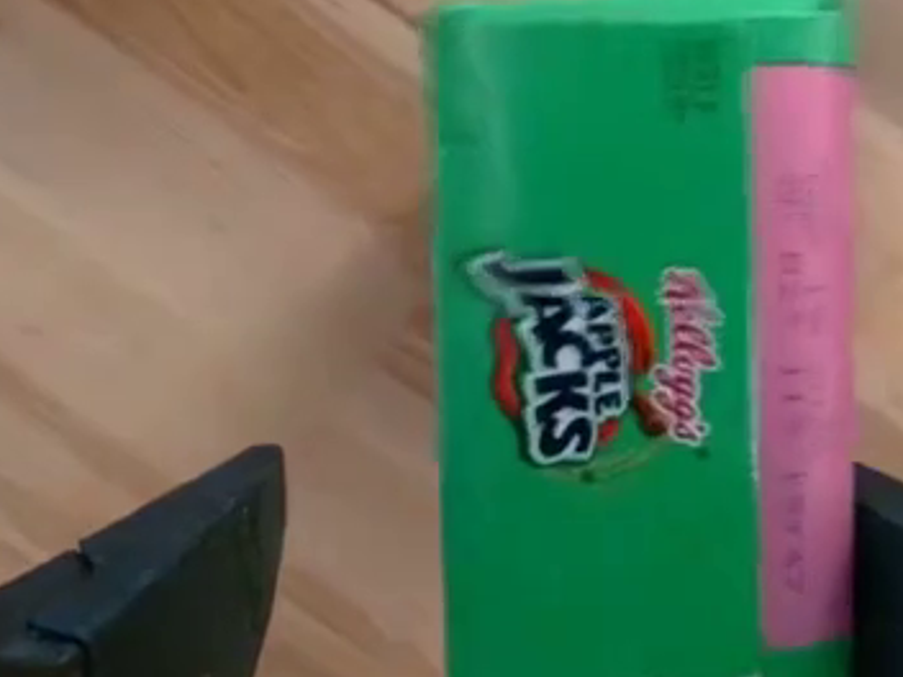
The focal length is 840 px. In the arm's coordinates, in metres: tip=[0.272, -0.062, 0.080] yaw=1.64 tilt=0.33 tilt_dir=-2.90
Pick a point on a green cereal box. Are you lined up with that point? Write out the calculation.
Green cereal box: at (647, 191)
Spot straight below the gripper: (534, 473)
Error right in the picture ≈ 0.009 m
Error up in the picture ≈ 0.032 m
Picture right, in the arm's axes = (cos(yaw), sin(yaw)) = (cos(1.64), sin(1.64)) = (-0.069, 0.998)
Picture up, in the arm's axes = (-sin(yaw), cos(yaw)) = (-0.998, -0.069)
Move = error right · picture right + error up · picture up = 0.009 · (-0.069, 0.998) + 0.032 · (-0.998, -0.069) = (-0.033, 0.007) m
Target = tip + move = (0.272, -0.062) + (-0.033, 0.007) = (0.239, -0.055) m
Length of the move = √((-0.033)² + 0.007²) = 0.034 m
Lined up (within 0.02 m)? 0.034 ≥ 0.02, so no
